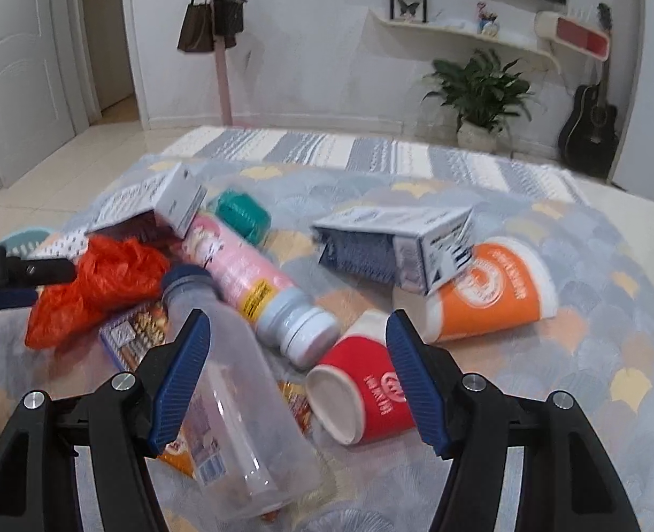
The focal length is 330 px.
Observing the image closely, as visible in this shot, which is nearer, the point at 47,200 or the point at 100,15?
the point at 47,200

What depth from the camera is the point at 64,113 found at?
1625 millimetres

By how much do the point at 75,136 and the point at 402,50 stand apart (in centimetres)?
230.8

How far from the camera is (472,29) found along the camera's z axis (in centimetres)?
116.4

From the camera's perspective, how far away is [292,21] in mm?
1265

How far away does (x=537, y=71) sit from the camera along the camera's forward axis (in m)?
1.227

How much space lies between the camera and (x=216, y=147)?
1.611 feet

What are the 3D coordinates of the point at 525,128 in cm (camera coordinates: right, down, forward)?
(110.4, -71.2, 144.9)

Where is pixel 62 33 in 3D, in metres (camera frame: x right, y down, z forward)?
(-1.882, -1.630, 1.316)

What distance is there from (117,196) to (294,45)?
4.859 ft

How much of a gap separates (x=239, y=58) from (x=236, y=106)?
11.07 inches

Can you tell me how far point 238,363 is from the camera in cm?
15.6

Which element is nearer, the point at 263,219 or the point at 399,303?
the point at 399,303

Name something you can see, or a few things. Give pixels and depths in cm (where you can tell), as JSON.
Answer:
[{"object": "pink bottle", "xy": [247, 285], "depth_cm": 21.3}, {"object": "clear plastic bottle", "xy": [237, 418]}, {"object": "red paper cup", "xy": [363, 396], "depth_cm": 15.4}, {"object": "orange paper cup", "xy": [490, 288], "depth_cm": 21.0}, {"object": "smaller blue-and-white carton", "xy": [394, 244], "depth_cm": 19.4}]

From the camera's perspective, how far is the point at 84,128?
188.4 cm

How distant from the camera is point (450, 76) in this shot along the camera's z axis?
3.910ft

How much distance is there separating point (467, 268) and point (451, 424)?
0.155 metres
